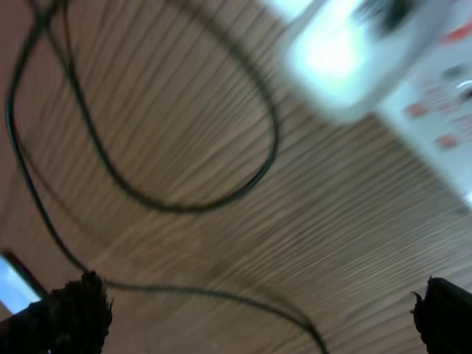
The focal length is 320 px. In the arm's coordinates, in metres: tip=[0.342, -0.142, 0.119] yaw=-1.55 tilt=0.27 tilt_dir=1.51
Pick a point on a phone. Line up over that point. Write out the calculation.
Phone: pixel (5, 276)
Where the gripper would land: (323, 155)
Offset right in the picture ≈ -0.344 m
Offset up in the picture ≈ -0.179 m
Picture right, in the arm's axes = (cos(yaw), sin(yaw)) = (cos(-1.55), sin(-1.55)) = (0.021, -1.000)
Picture up, in the arm's axes = (-sin(yaw), cos(yaw)) = (1.000, 0.021)
Move = offset right × picture right + offset up × picture up = -0.344 × (0.021, -1.000) + (-0.179) × (1.000, 0.021) = (-0.186, 0.340) m
Target = tip + move = (0.342, -0.142) + (-0.186, 0.340) = (0.156, 0.198) m
Distance to move = √((-0.186)² + 0.340²) = 0.388 m
Lined up before the move (within 0.02 m)? 0.388 ≥ 0.02, so no
